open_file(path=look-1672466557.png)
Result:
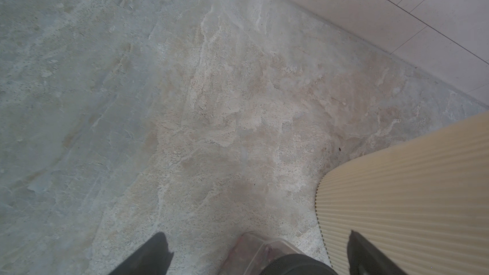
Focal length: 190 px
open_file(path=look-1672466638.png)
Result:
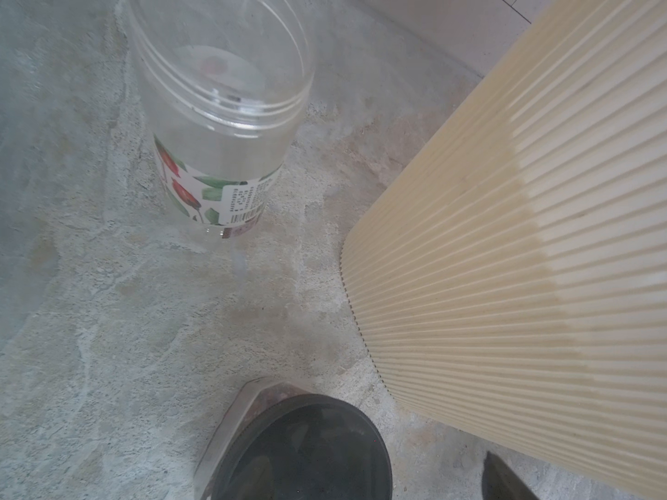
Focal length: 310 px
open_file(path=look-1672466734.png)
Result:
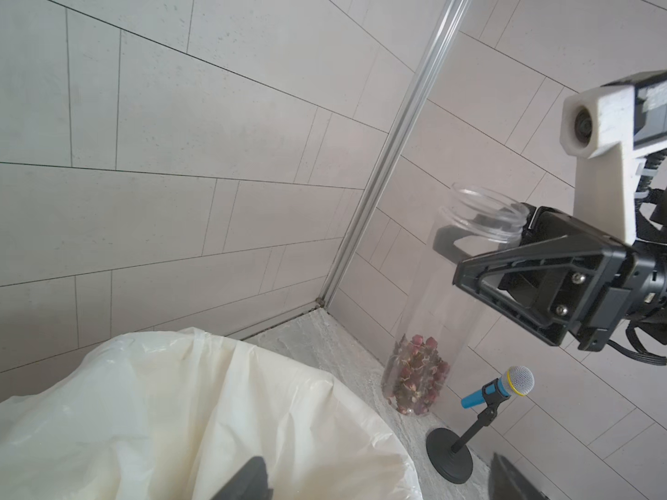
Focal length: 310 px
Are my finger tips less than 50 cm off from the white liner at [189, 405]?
yes
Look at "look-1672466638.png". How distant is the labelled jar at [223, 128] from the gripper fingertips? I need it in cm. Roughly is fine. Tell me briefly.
Approximately 12 cm.
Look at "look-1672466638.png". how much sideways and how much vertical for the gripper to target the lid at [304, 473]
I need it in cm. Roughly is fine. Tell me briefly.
About 3 cm left and 4 cm down.
